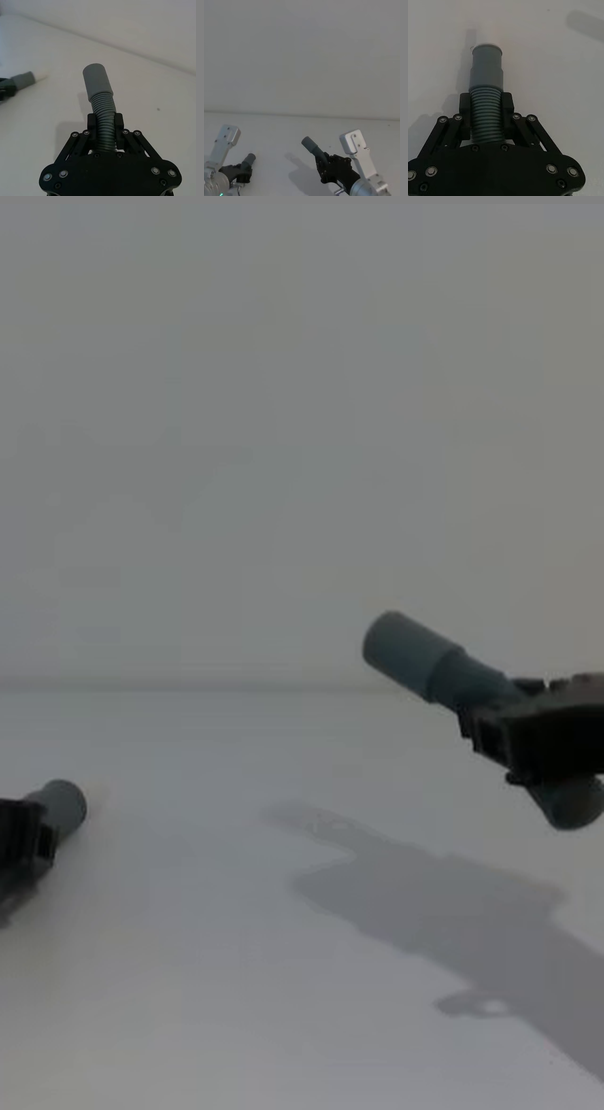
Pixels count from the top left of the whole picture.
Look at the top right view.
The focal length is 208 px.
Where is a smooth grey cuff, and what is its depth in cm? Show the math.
Position in the image: (487, 62)
Endpoints: (472, 67), (501, 67)
Apparent size = 501 − 472 = 29 px
Physical size ≈ 2.3 cm
Depth = focal length × physical size / apparent size = 208 × 2.3 / 29 = 16.5 cm
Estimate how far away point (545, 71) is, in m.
0.178
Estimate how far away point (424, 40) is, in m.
0.191
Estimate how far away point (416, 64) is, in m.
0.181
